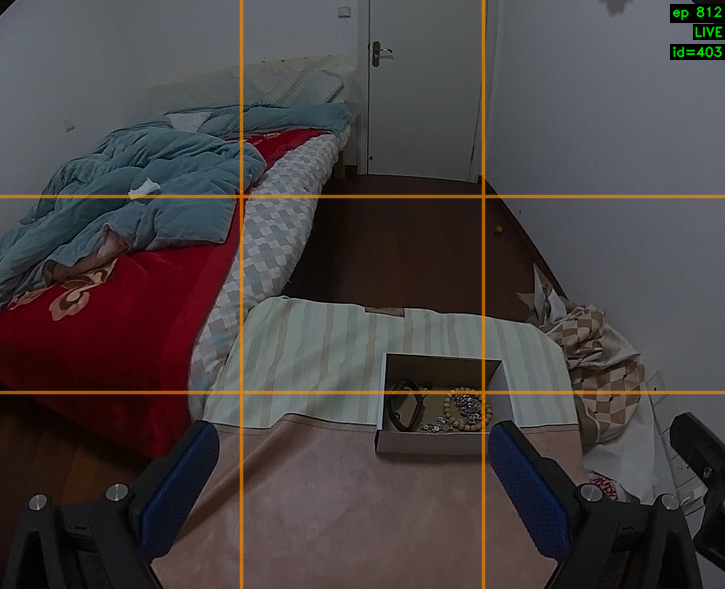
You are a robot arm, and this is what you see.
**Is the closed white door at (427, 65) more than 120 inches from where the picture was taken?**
No.

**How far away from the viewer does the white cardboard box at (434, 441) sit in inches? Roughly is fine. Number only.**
14

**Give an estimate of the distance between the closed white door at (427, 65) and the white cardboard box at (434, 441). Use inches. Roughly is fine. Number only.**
90

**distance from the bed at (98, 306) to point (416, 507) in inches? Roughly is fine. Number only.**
27

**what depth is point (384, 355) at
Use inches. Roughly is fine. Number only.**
17

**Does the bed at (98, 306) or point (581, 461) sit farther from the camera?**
bed at (98, 306)

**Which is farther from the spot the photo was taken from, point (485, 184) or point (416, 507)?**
point (485, 184)

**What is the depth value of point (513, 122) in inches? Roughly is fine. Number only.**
65

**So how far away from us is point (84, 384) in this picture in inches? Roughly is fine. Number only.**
18

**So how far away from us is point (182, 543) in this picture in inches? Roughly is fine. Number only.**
11

